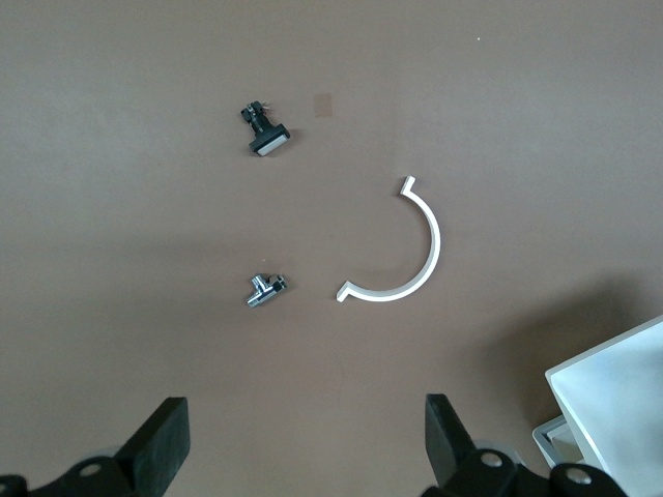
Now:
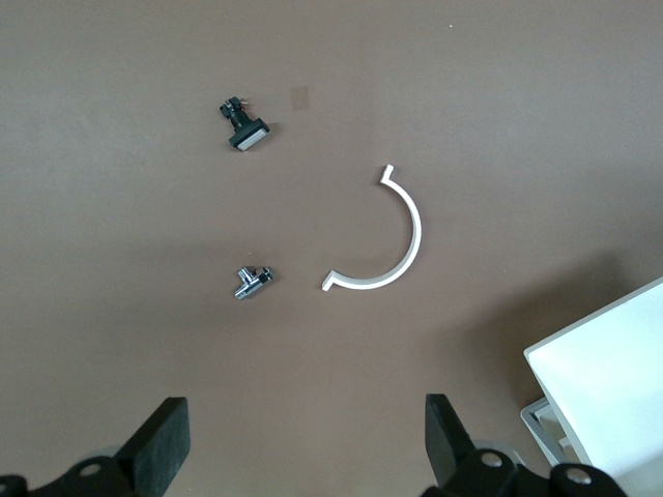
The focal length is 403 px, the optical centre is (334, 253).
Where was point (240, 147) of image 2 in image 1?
[260, 152]
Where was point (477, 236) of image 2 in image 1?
[495, 252]
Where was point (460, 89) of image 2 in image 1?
[485, 103]
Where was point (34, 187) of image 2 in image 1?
[47, 185]
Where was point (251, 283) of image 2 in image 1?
[264, 290]
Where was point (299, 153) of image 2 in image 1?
[320, 161]
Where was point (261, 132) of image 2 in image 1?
[282, 137]
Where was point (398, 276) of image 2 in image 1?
[414, 290]
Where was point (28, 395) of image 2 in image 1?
[30, 396]
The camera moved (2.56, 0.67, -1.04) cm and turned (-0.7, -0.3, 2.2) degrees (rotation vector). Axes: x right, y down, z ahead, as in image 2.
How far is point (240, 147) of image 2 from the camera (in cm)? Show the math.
In image 1: (260, 152)
Lens distortion: small
With the camera's turn undone = (260, 152) rotated by (0.7, 0.3, -2.2) degrees = (258, 150)
Disparity in x = 258 - 240 = 18 px
Pixels from centre = 258 - 334 = -76 px
Depth = (focal length * move right - pixels from centre * move ahead) / disparity = (403 * 2.56 - (-76) * (-1.04)) / 18 = (1031.68 - 79.04) / 18 = 952.64 / 18 = 52.9 cm
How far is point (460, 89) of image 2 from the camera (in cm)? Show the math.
In image 1: (485, 103)
Lens distortion: small
With the camera's turn undone = (485, 103) rotated by (0.7, 0.3, -2.2) degrees = (482, 91)
Disparity in x = 482 - 460 = 22 px
Pixels from centre = 482 - 334 = 148 px
Depth = (focal length * move right - pixels from centre * move ahead) / disparity = (403 * 2.56 - 148 * (-1.04)) / 22 = (1031.68 - (-153.92)) / 22 = 1185.6 / 22 = 53.9 cm
